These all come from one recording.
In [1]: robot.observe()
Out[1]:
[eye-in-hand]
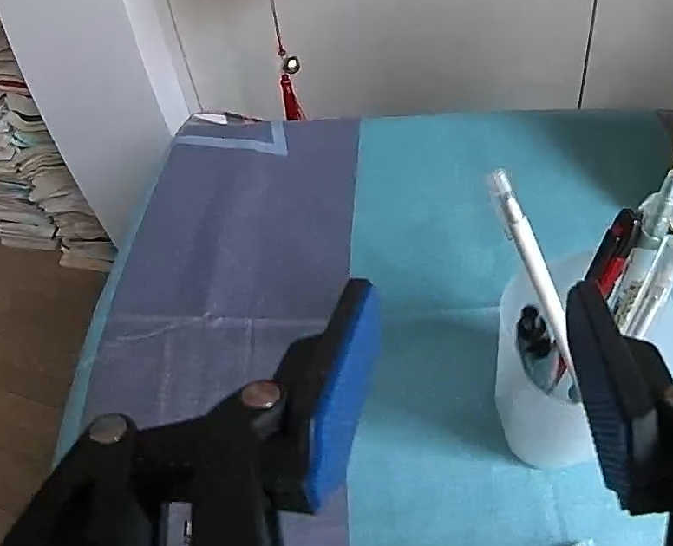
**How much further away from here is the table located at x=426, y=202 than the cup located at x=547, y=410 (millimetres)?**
178mm.

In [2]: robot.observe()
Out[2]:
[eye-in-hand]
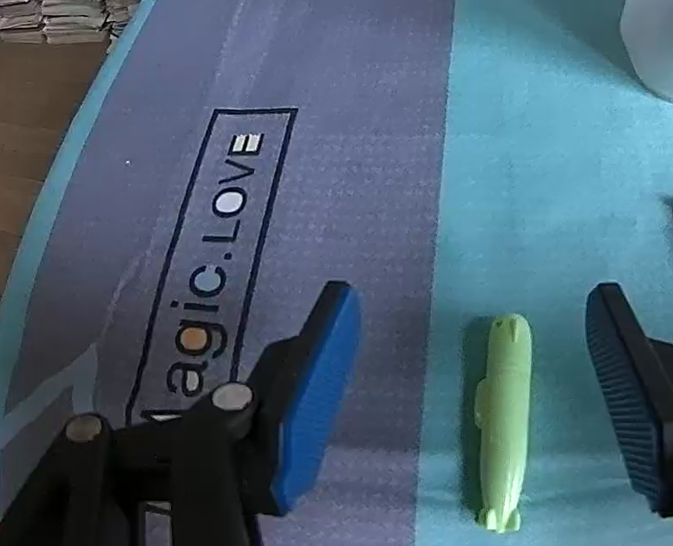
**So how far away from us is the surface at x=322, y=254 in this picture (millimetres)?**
189mm.

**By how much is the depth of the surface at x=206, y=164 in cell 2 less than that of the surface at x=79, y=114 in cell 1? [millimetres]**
469mm.

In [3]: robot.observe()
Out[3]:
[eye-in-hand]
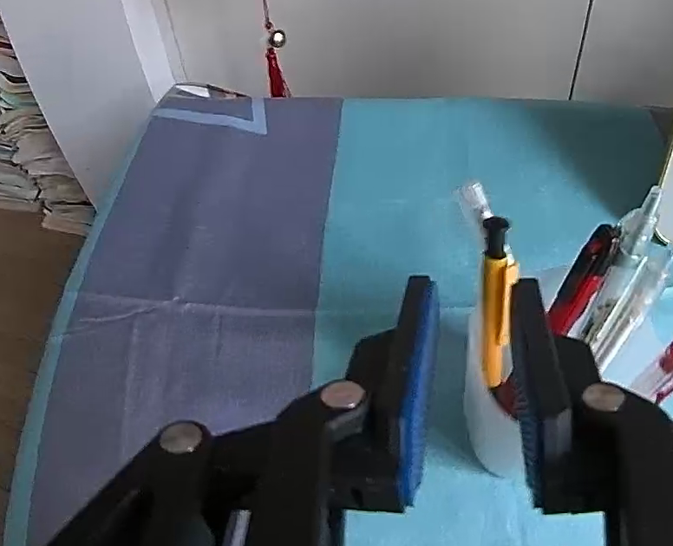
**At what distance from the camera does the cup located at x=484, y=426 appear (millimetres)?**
216mm.

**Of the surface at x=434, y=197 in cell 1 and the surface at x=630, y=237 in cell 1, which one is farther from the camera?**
The surface at x=434, y=197 in cell 1.

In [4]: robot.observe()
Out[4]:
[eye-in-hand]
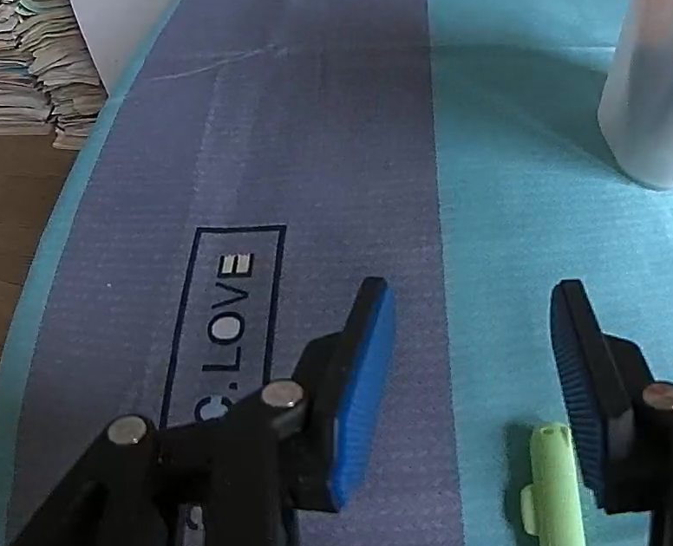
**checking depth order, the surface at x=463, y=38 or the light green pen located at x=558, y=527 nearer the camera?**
The light green pen located at x=558, y=527.

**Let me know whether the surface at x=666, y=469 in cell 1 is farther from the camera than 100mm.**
No.

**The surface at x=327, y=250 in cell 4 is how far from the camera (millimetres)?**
208mm.

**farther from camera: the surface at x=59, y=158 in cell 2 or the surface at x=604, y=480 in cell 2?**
The surface at x=59, y=158 in cell 2.

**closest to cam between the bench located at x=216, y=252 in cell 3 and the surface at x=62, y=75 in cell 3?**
The bench located at x=216, y=252 in cell 3.

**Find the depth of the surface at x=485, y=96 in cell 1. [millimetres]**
623mm.

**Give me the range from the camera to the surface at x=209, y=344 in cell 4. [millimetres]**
194mm.

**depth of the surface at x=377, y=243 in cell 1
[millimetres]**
349mm.

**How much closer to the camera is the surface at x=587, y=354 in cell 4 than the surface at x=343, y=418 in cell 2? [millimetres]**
82mm.

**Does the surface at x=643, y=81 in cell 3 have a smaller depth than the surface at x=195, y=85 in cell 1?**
Yes.

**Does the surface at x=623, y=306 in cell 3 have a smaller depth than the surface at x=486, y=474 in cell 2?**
No.

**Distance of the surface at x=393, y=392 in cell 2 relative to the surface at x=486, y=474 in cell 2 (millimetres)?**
39mm.

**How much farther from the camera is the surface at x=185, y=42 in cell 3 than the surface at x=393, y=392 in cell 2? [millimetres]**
470mm.

